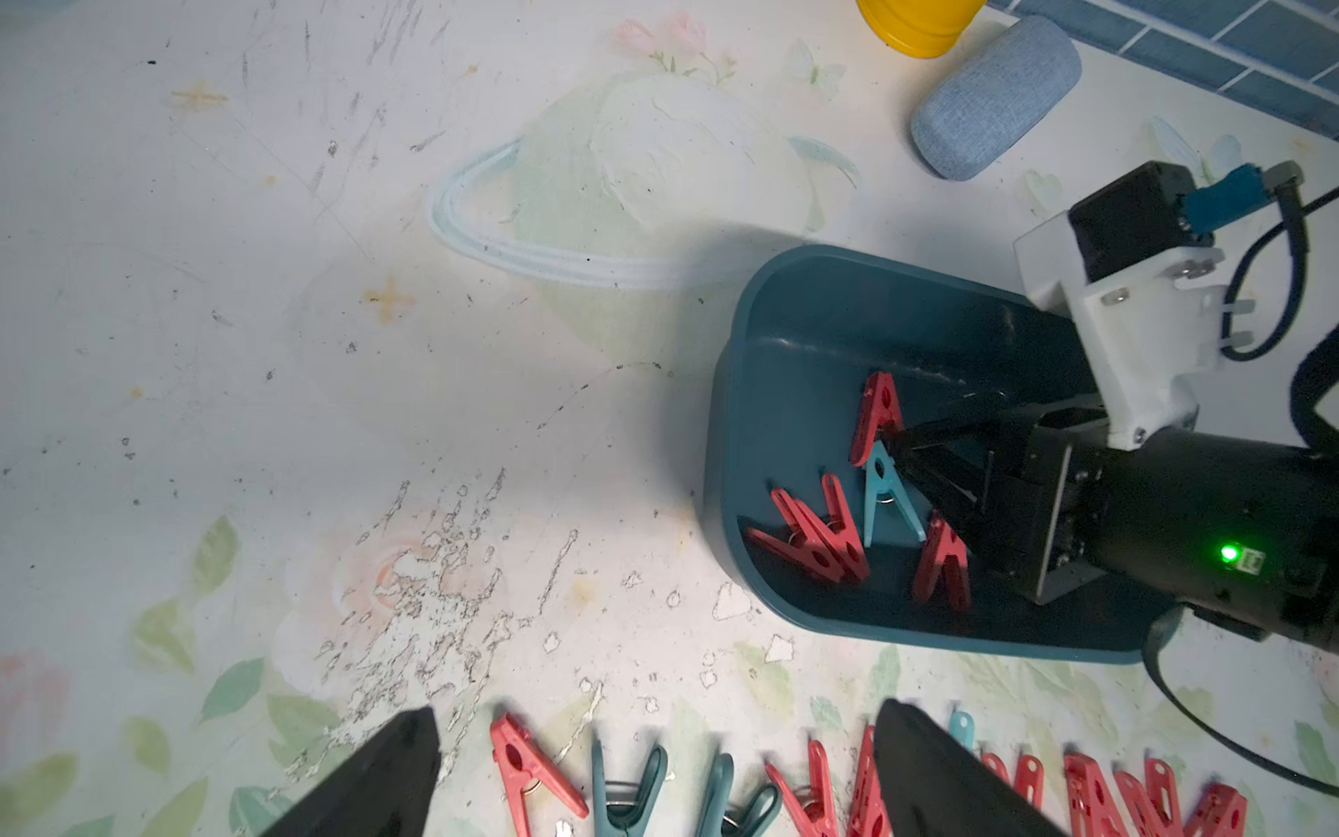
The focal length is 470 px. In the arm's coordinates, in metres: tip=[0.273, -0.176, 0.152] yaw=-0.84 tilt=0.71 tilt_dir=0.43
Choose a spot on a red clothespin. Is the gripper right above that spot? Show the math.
Red clothespin: at (527, 768)
Spot straight below the gripper: (584, 618)
Offset right in the picture ~ -0.024 m
Offset up in the picture ~ -0.059 m
Picture right, in the arm's axes = (cos(yaw), sin(yaw)) = (cos(-0.84), sin(-0.84)) = (0.667, -0.745)
Picture up, in the arm's axes = (-sin(yaw), cos(yaw)) = (0.745, 0.667)
Move = offset right * picture right + offset up * picture up = -0.024 * (0.667, -0.745) + (-0.059) * (0.745, 0.667) = (-0.060, -0.021) m
Goal = tip + move = (0.273, -0.176) + (-0.060, -0.021) = (0.213, -0.197) m
Length of the move = sqrt((-0.060)**2 + (-0.021)**2) = 0.064 m
Lined up (within 0.02 m)? 0.064 >= 0.02, so no
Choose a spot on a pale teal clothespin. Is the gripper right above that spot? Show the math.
Pale teal clothespin: at (881, 475)
Spot straight below the gripper: (584, 618)
Offset right in the picture ~ 0.170 m
Offset up in the picture ~ 0.069 m
Picture right, in the arm's axes = (cos(yaw), sin(yaw)) = (cos(-0.84), sin(-0.84)) = (0.667, -0.745)
Picture up, in the arm's axes = (-sin(yaw), cos(yaw)) = (0.745, 0.667)
Move = offset right * picture right + offset up * picture up = 0.170 * (0.667, -0.745) + 0.069 * (0.745, 0.667) = (0.165, -0.081) m
Goal = tip + move = (0.273, -0.176) + (0.165, -0.081) = (0.438, -0.257) m
Length of the move = sqrt(0.165**2 + (-0.081)**2) = 0.184 m
Lined up (within 0.02 m)? 0.184 >= 0.02, so no
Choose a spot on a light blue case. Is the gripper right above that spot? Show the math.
Light blue case: at (1006, 88)
Spot straight below the gripper: (584, 618)
Offset right in the picture ~ 0.268 m
Offset up in the picture ~ 0.311 m
Picture right, in the arm's axes = (cos(yaw), sin(yaw)) = (cos(-0.84), sin(-0.84)) = (0.667, -0.745)
Picture up, in the arm's axes = (-sin(yaw), cos(yaw)) = (0.745, 0.667)
Move = offset right * picture right + offset up * picture up = 0.268 * (0.667, -0.745) + 0.311 * (0.745, 0.667) = (0.410, 0.008) m
Goal = tip + move = (0.273, -0.176) + (0.410, 0.008) = (0.683, -0.168) m
Length of the move = sqrt(0.410**2 + 0.008**2) = 0.410 m
Lined up (within 0.02 m)? 0.410 >= 0.02, so no
